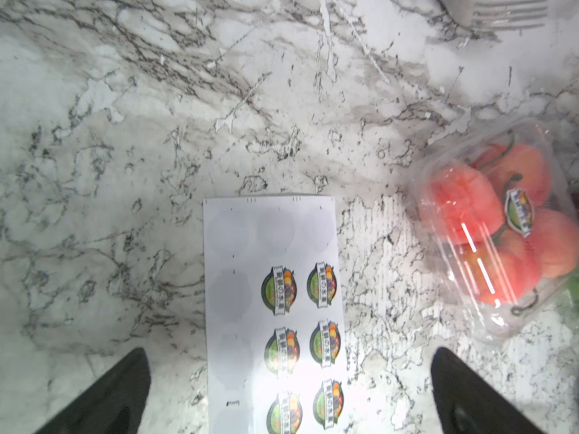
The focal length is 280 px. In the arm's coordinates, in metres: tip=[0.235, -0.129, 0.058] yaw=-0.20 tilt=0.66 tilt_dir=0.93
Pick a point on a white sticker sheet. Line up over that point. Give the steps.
White sticker sheet: at (273, 316)
Where the gripper would land: (253, 321)
Gap right in the image ~ 0.011 m
Gap up in the image ~ 0.001 m
Image right, in the arm's axes = (cos(yaw), sin(yaw)) = (cos(-0.20), sin(-0.20)) = (0.980, -0.199)
Image up, in the arm's axes = (-sin(yaw), cos(yaw)) = (0.199, 0.980)
Move = gap right * image right + gap up * image up = 0.011 * (0.980, -0.199) + 0.001 * (0.199, 0.980) = (0.011, -0.001) m
Target = tip + move = (0.235, -0.129) + (0.011, -0.001) = (0.246, -0.130) m
Length of the move = sqrt(0.011**2 + (-0.001)**2) = 0.011 m
Already lined up (within 0.02 m)? 0.011 < 0.02, so yes
